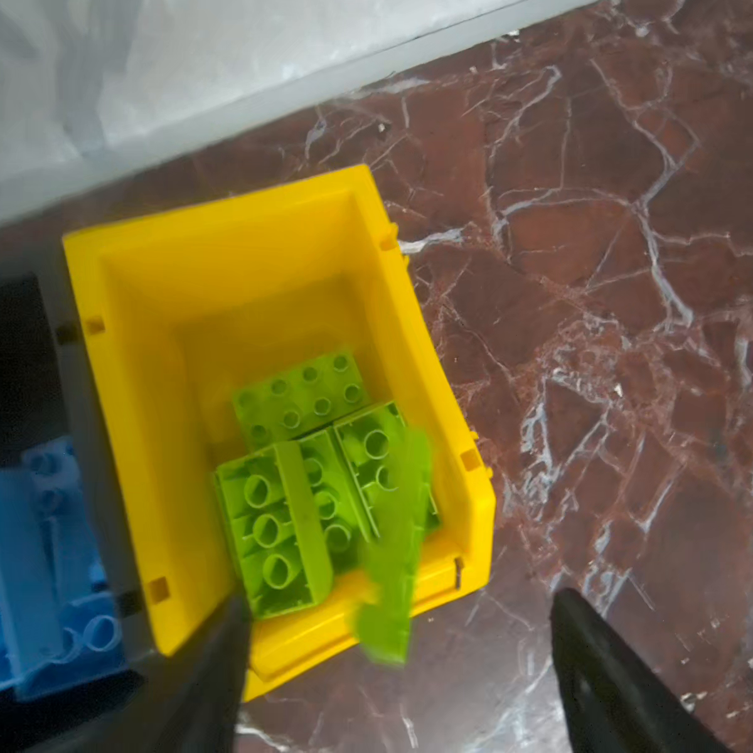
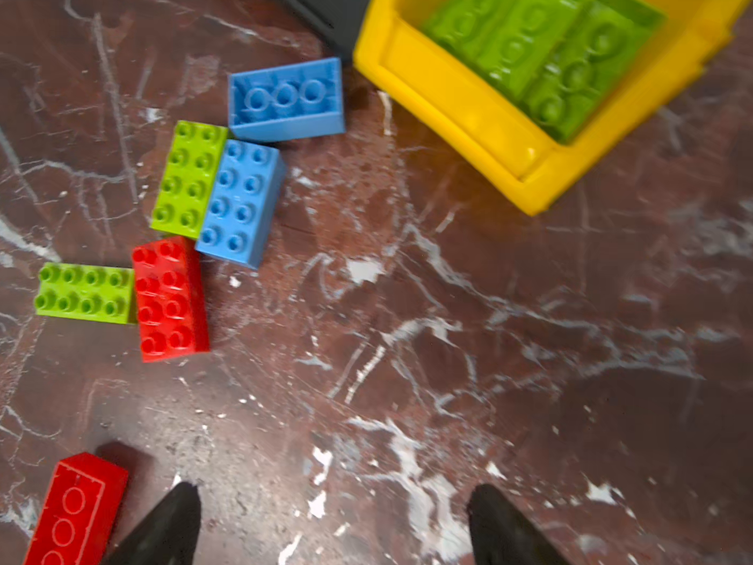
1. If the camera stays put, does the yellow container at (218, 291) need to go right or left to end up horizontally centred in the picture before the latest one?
right
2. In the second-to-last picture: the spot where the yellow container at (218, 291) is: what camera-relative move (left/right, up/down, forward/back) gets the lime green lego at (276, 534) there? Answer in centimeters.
left by 3.5, up by 10.5, forward by 2.2
